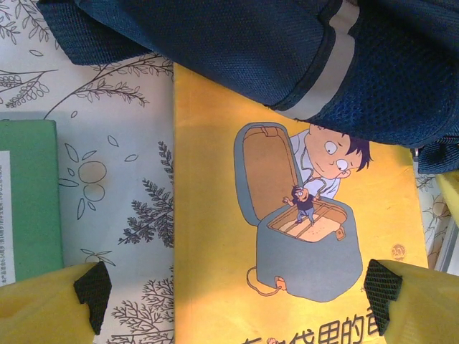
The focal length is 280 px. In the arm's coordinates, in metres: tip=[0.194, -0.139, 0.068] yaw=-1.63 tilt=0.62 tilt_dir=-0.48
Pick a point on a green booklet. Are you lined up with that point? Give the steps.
Green booklet: at (29, 201)
Where the gripper would land if lowered straight down: (211, 253)
Gap right in the image ≈ -0.079 m
Gap up in the image ≈ 0.025 m
Image right, in the arm's axes = (cos(yaw), sin(yaw)) = (cos(-1.63), sin(-1.63)) = (-0.059, -0.998)
Image up, in the arm's axes = (-sin(yaw), cos(yaw)) = (0.998, -0.059)
Move = gap right × image right + gap up × image up = -0.079 × (-0.059, -0.998) + 0.025 × (0.998, -0.059) = (0.030, 0.077) m
New position = tip + move = (0.194, -0.139) + (0.030, 0.077) = (0.224, -0.062) m
Length of the move = √(0.030² + 0.077²) = 0.083 m
Lined up (within 0.02 m)? 0.083 ≥ 0.02, so no
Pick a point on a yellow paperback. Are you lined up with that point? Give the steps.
Yellow paperback: at (216, 216)
Where the gripper would land if lowered straight down: (211, 253)
Gap right in the image ≈ 0.002 m
Gap up in the image ≈ 0.018 m
Image right, in the arm's axes = (cos(yaw), sin(yaw)) = (cos(-1.63), sin(-1.63)) = (-0.059, -0.998)
Image up, in the arm's axes = (-sin(yaw), cos(yaw)) = (0.998, -0.059)
Move = gap right × image right + gap up × image up = 0.002 × (-0.059, -0.998) + 0.018 × (0.998, -0.059) = (0.018, -0.003) m
New position = tip + move = (0.194, -0.139) + (0.018, -0.003) = (0.212, -0.142) m
Length of the move = √(0.018² + (-0.003)²) = 0.018 m
Lined up (within 0.02 m)? 0.018 < 0.02, so yes
